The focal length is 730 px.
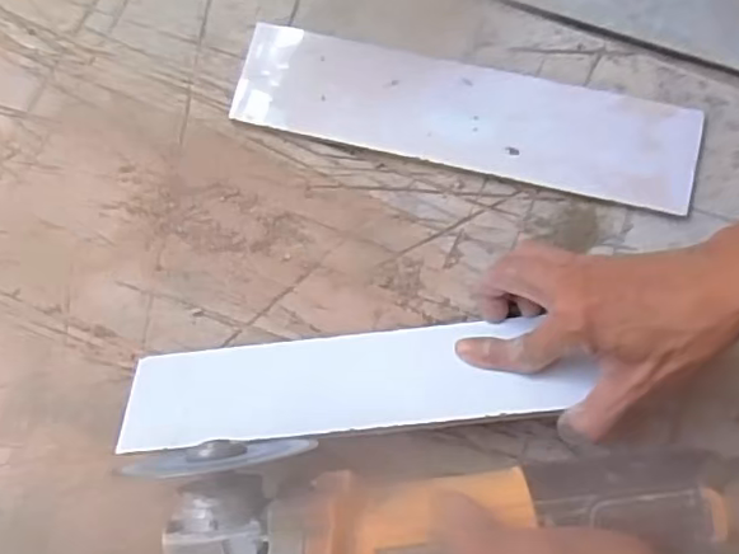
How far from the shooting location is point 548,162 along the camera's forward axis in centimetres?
46.2

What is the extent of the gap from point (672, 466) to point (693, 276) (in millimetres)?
92

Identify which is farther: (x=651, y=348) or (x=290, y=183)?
(x=290, y=183)

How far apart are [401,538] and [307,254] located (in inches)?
7.86

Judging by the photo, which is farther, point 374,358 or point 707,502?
point 374,358

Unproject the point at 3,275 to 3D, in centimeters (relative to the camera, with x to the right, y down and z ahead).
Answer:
(-23.3, -0.1, 46.4)

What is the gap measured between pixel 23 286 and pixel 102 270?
50 millimetres

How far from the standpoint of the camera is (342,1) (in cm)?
50.2

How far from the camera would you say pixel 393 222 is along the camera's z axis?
18.47 inches

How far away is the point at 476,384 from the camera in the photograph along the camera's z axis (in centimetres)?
40.7

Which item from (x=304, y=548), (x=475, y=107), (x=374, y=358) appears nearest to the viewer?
(x=304, y=548)

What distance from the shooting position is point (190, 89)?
0.492 m

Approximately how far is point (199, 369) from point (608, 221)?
26.8 cm

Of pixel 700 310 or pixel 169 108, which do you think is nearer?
pixel 700 310

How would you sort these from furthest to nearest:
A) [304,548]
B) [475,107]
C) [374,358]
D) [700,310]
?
1. [475,107]
2. [374,358]
3. [700,310]
4. [304,548]

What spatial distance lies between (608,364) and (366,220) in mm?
178

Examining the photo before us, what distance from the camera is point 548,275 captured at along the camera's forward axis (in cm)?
39.0

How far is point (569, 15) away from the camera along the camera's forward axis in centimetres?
49.5

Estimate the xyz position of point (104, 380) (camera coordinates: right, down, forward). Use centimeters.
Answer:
(-16.3, 6.4, 45.0)

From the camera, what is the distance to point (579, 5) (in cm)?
49.7

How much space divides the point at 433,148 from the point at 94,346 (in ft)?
0.812

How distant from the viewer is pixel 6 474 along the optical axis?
1.428ft

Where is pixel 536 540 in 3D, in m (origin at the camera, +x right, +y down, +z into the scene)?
(0.069, 0.110, 0.303)
